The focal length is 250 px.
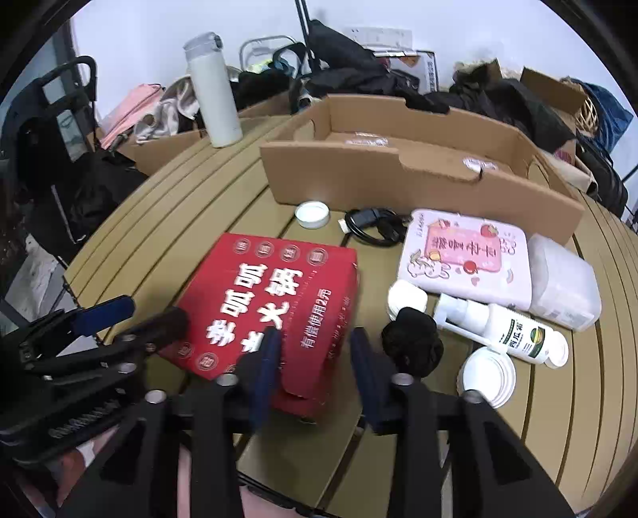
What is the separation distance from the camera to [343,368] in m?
0.139

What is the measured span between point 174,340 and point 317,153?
17.1cm

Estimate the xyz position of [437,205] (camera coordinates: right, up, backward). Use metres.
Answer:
(0.101, 0.053, -0.180)

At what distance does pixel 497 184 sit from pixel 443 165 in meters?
0.142

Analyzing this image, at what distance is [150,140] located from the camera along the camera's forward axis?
1.752 feet

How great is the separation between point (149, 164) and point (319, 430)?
0.830 m

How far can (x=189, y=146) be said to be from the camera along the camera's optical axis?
50.0 centimetres

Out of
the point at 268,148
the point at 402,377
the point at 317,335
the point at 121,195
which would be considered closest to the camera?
the point at 402,377

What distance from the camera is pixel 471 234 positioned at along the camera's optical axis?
159 millimetres

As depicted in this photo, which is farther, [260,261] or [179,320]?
[260,261]

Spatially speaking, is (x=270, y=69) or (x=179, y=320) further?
(x=270, y=69)

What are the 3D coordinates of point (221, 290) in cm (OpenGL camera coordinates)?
(-5.9, -1.2, -14.7)

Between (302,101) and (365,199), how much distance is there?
463mm

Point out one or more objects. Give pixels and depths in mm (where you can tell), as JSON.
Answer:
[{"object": "white thermos", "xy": [213, 92], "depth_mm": 299}, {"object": "red box", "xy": [275, 303], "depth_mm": 137}, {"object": "white lid", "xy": [487, 377], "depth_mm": 109}, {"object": "black cable", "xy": [371, 227]}, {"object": "translucent container", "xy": [562, 287]}, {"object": "white spray bottle", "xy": [503, 331], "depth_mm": 115}]

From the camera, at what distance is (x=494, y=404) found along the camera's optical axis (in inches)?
3.91

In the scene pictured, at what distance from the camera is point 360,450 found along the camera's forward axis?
0.355 feet

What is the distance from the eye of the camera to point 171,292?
191mm

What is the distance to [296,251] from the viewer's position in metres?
0.157
